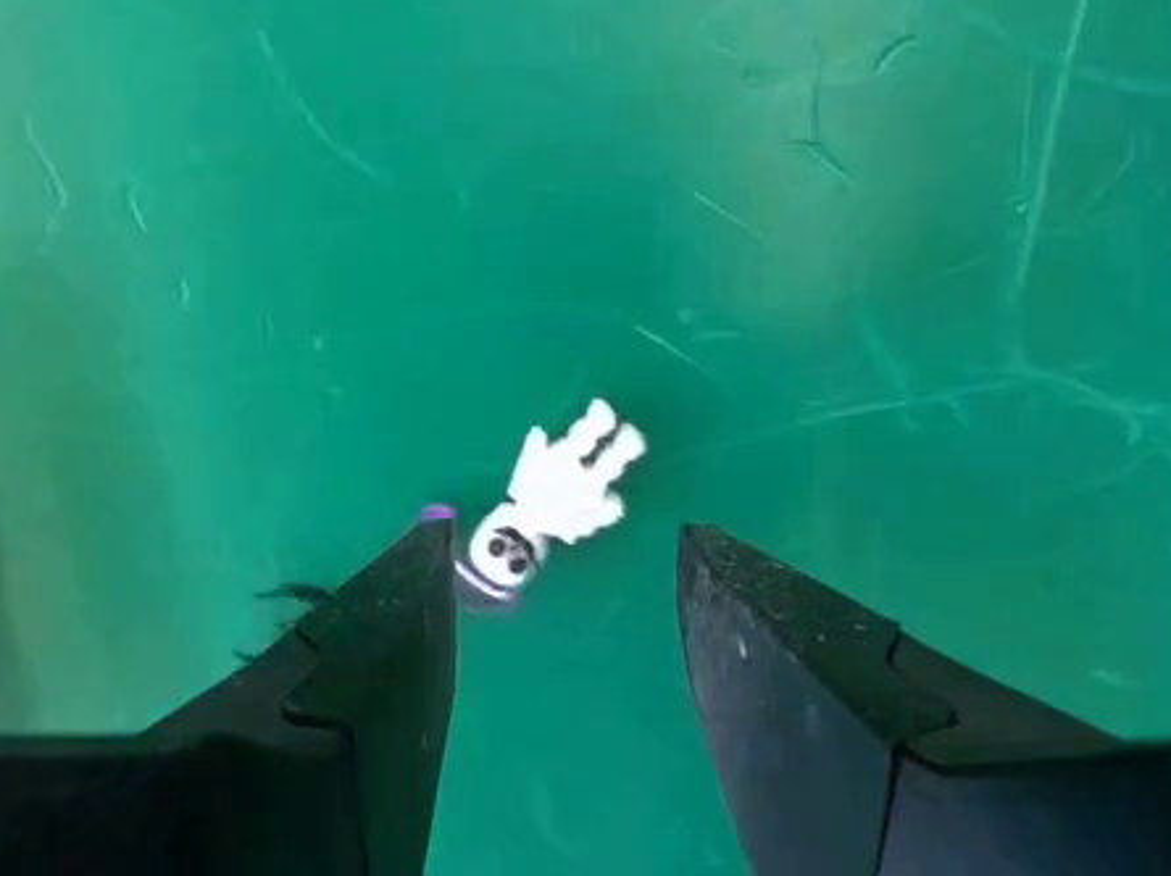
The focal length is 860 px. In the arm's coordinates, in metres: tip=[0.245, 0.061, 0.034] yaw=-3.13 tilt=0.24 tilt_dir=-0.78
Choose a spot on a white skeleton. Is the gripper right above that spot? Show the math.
White skeleton: at (564, 503)
Going straight down, the gripper lands at: (587, 487)
Gap right in the image ≈ -0.004 m
Gap up in the image ≈ -0.003 m
Image right, in the arm's axes = (cos(yaw), sin(yaw)) = (cos(-3.13), sin(-3.13)) = (-1.000, -0.012)
Image up, in the arm's axes = (-sin(yaw), cos(yaw)) = (0.012, -1.000)
Move = gap right * image right + gap up * image up = -0.004 * (-1.000, -0.012) + (-0.003) * (0.012, -1.000) = (0.004, 0.003) m
New position = tip + move = (0.245, 0.061) + (0.004, 0.003) = (0.249, 0.064) m
Distance to move = sqrt(0.004^2 + 0.003^2) = 0.005 m
Lined up (within 0.02 m)? 0.005 < 0.02, so yes
